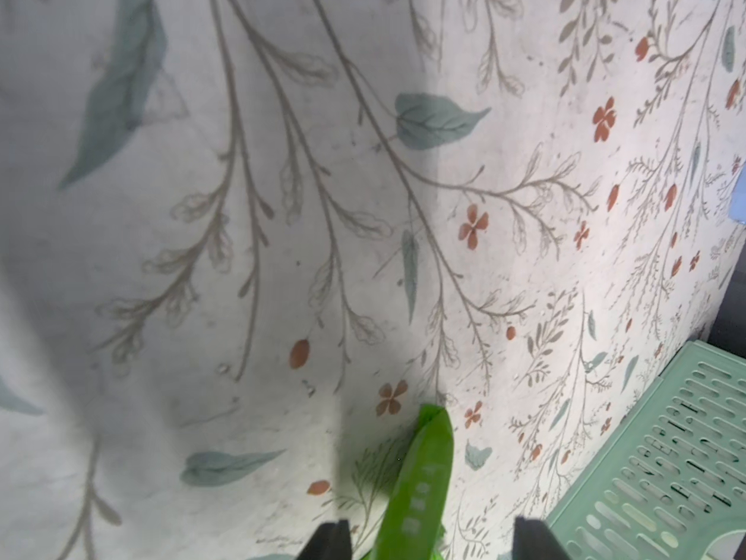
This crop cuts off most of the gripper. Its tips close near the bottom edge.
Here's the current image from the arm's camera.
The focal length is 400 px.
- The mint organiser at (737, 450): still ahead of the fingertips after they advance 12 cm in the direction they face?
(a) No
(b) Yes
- b
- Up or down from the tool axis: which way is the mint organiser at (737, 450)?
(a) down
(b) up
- a
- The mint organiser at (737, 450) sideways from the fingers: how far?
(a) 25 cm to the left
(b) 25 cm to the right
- b
